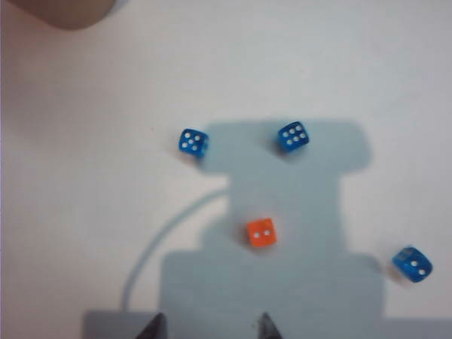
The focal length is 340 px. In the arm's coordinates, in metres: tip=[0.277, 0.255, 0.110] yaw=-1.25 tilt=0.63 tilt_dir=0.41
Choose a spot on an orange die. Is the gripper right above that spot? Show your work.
Orange die: pixel (261, 233)
Going straight down, the gripper lands at: (239, 266)
Gap right in the image ~ 0.011 m
Gap up in the image ~ 0.017 m
Image right, in the arm's axes = (cos(yaw), sin(yaw)) = (cos(-1.25), sin(-1.25)) = (0.315, -0.949)
Image up, in the arm's axes = (-sin(yaw), cos(yaw)) = (0.949, 0.315)
Move = gap right * image right + gap up * image up = 0.011 * (0.315, -0.949) + 0.017 * (0.949, 0.315) = (0.020, -0.005) m
Target = tip + move = (0.277, 0.255) + (0.020, -0.005) = (0.297, 0.250) m
Length of the move = sqrt(0.020**2 + (-0.005)**2) = 0.021 m
Lined up (within 0.02 m)? 0.021 >= 0.02, so no
